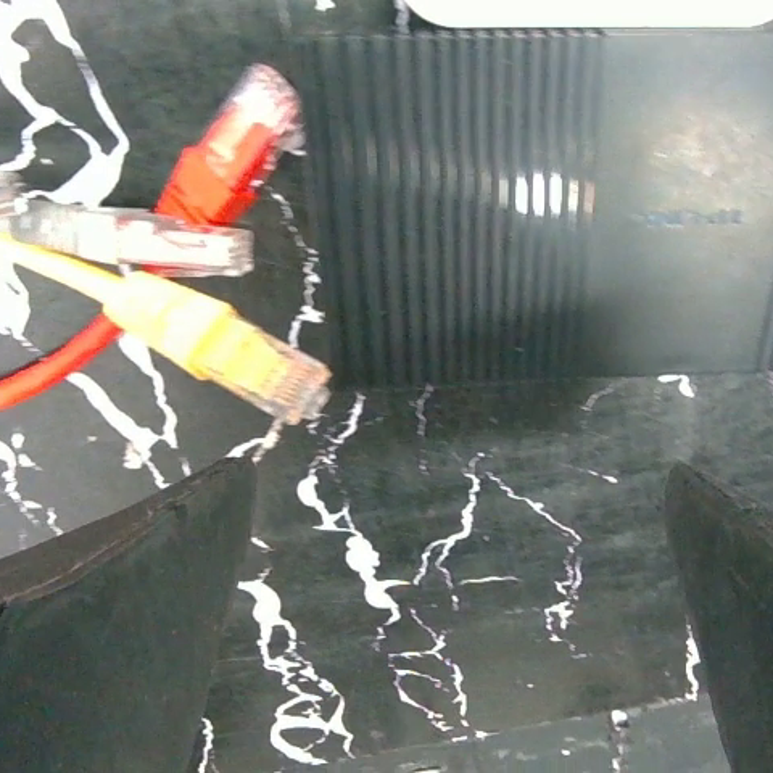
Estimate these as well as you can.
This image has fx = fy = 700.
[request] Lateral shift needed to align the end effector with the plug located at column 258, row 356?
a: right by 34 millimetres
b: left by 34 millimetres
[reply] b
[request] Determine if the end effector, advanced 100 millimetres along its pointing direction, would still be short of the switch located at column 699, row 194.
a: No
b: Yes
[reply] a
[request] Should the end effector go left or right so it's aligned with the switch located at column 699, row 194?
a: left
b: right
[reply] b
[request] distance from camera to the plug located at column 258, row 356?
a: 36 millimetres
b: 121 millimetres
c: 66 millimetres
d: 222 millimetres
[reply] b
